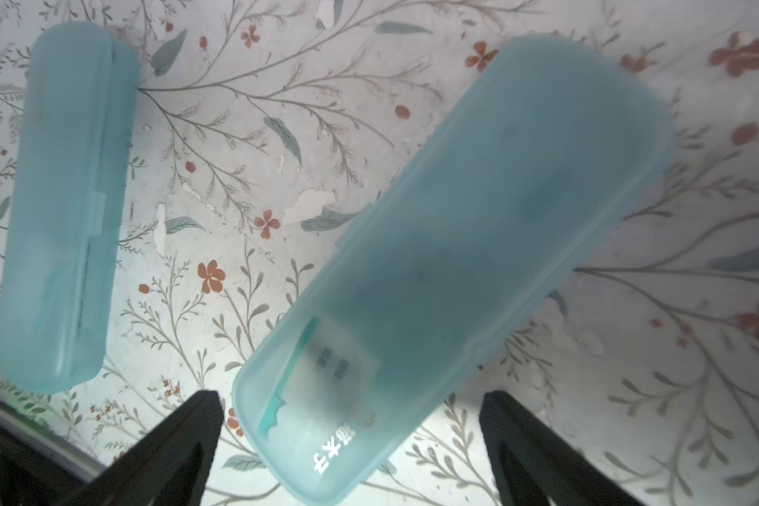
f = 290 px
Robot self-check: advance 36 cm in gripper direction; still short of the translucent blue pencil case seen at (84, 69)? nope
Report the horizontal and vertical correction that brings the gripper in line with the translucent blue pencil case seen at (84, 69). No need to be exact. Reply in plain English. 17 cm to the left and 10 cm up, roughly.
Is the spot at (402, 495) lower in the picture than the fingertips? Yep.
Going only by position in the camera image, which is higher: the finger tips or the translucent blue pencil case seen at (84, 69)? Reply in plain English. In the camera image, the translucent blue pencil case seen at (84, 69) appears higher than the finger tips.
